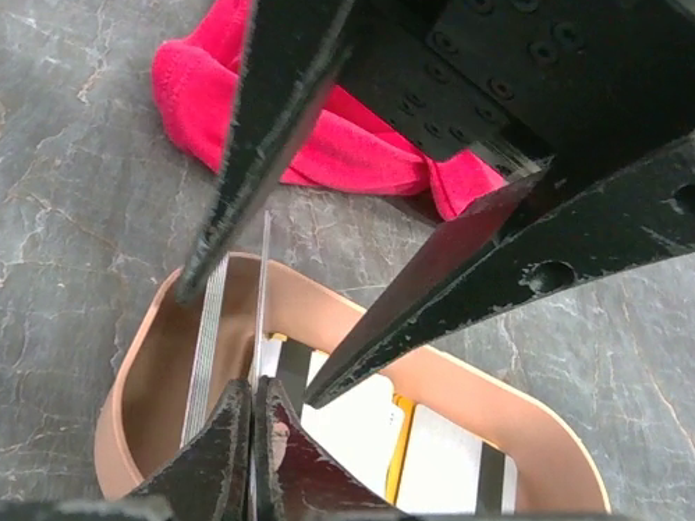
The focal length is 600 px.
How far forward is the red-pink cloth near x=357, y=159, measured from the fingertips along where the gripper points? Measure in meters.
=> 0.167
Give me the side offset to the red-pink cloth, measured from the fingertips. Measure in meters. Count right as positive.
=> 0.050
